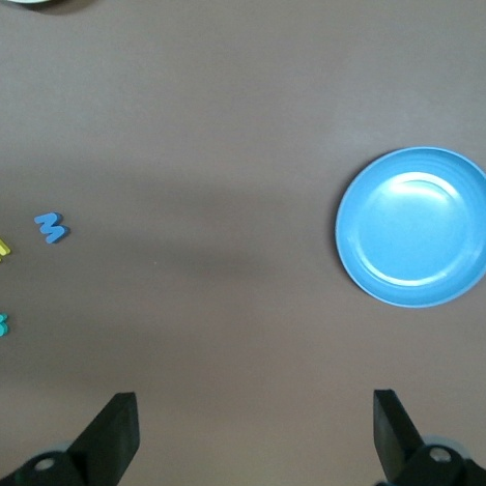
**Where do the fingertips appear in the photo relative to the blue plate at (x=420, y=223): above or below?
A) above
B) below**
B)

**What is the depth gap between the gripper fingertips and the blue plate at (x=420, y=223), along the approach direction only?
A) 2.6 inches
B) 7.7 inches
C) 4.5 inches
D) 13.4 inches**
D)

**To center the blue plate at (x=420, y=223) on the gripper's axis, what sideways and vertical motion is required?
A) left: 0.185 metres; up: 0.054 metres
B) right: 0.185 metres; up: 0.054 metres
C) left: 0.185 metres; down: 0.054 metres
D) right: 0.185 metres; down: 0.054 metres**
B)

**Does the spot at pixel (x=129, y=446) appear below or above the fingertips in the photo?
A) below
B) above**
A)

